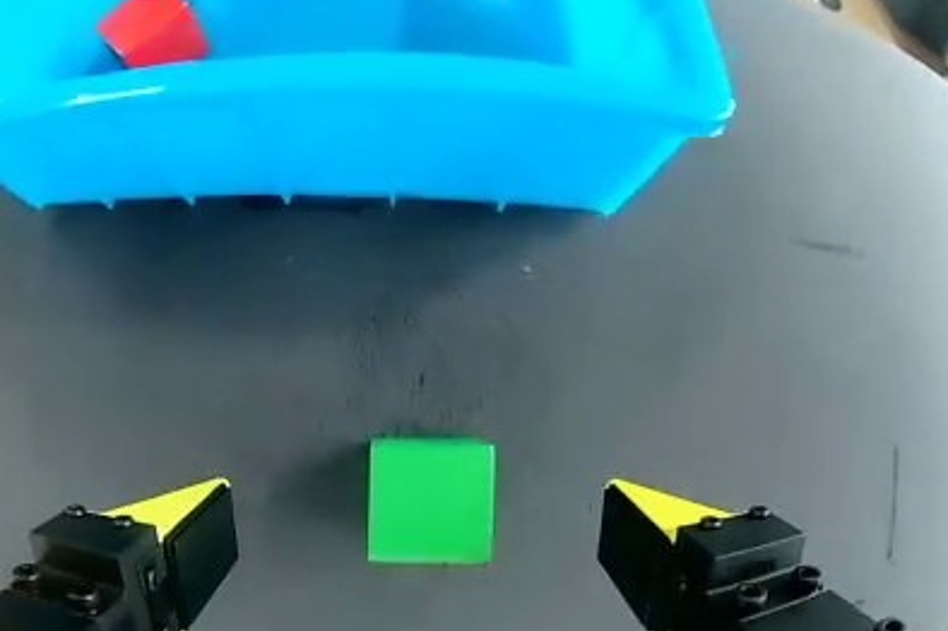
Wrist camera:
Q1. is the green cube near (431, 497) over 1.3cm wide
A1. Yep

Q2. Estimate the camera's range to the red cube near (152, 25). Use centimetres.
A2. About 13.8cm

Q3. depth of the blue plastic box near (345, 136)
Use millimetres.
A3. About 119mm

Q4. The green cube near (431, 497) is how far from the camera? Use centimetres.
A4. About 11.5cm

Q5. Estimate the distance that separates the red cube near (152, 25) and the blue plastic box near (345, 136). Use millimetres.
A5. About 98mm

